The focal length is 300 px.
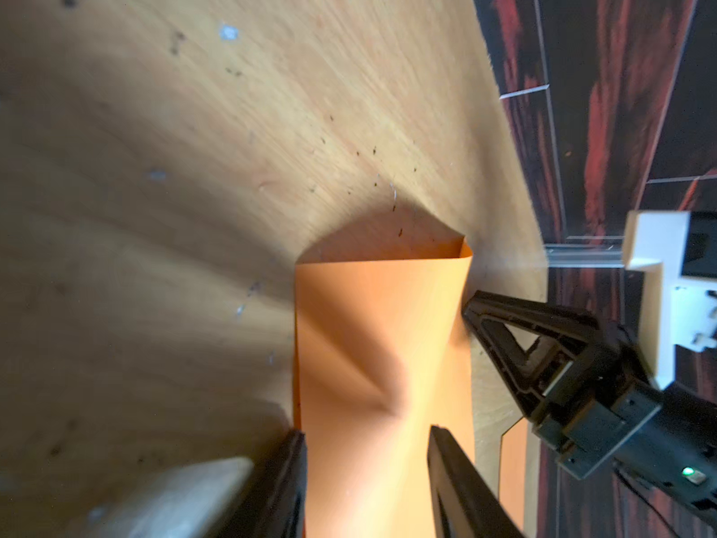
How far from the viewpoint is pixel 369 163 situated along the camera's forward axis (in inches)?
5.16

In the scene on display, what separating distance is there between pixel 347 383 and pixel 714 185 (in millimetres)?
626

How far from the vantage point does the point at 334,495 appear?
4.30 inches

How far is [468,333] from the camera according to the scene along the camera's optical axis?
0.775 feet

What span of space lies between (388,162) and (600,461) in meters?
0.18

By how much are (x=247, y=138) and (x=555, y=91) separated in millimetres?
403

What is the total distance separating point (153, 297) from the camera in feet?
0.22

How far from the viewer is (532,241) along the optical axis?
1.683 feet

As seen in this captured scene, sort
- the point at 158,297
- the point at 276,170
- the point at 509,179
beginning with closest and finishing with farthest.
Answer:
the point at 158,297, the point at 276,170, the point at 509,179

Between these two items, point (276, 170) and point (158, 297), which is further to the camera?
point (276, 170)

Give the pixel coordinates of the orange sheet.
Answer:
[382,335]

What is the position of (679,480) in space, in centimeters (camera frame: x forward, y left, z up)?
(15.1, -16.6, -10.2)

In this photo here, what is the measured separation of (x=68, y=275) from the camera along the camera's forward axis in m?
0.06

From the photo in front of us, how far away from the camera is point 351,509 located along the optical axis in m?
0.12

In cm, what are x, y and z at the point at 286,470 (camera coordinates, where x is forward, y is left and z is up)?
(7.6, 1.8, -4.8)

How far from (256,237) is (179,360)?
0.114 feet

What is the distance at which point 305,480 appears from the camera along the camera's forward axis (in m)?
0.09

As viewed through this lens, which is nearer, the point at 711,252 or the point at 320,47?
the point at 320,47
